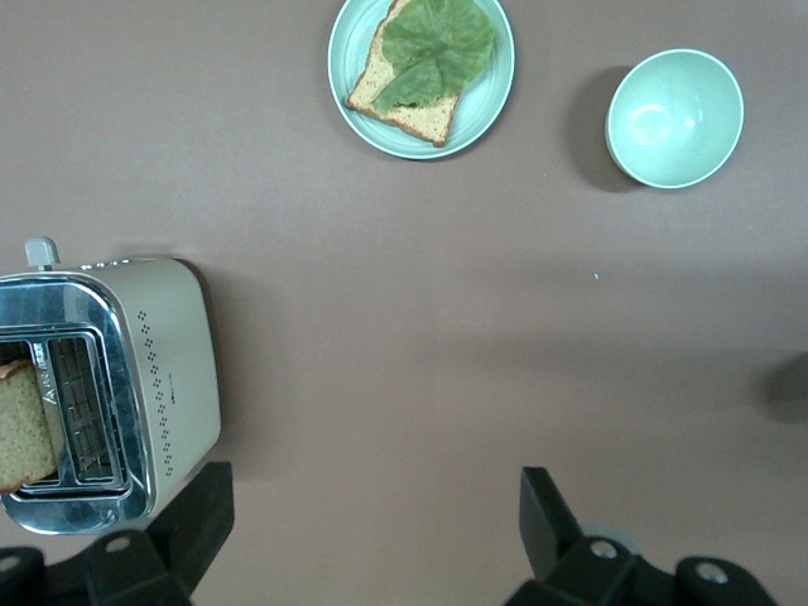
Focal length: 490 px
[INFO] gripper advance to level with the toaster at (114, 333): 26.2 centimeters
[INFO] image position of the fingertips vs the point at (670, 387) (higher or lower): lower
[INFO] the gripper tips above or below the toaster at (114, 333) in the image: below
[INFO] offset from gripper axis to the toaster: 24.7 centimeters to the left, 1.7 centimeters up
